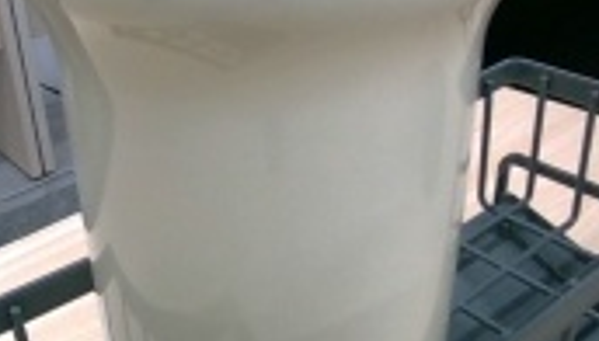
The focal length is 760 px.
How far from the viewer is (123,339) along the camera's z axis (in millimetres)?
153

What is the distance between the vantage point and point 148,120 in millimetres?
119

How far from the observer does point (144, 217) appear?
0.13 m

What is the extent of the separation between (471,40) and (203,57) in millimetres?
46

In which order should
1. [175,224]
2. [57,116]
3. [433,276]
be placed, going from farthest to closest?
[57,116]
[433,276]
[175,224]

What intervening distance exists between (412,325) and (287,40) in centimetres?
7.3

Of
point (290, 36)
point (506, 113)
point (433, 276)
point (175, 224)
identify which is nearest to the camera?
point (290, 36)

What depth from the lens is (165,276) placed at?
135 mm

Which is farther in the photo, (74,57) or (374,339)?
(374,339)

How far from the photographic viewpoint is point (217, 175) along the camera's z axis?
0.397 feet

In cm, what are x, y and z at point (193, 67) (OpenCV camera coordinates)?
(-1.6, -1.5, 10.8)

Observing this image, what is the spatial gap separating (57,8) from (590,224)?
0.34 metres

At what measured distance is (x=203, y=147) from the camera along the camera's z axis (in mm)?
118

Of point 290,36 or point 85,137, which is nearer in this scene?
point 290,36

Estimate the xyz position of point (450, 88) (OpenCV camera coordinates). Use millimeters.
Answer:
(25, -14, 127)

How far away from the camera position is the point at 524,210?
12.75 inches

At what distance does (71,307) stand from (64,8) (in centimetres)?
26.0

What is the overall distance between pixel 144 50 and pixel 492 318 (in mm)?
214

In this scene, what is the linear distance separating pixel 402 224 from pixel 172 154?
42mm

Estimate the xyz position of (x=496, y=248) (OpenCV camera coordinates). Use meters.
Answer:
(0.077, 0.030, 0.313)

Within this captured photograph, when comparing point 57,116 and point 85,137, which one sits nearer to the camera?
point 85,137

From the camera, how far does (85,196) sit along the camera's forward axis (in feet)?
0.47

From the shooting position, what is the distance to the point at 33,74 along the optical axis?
160.7 centimetres
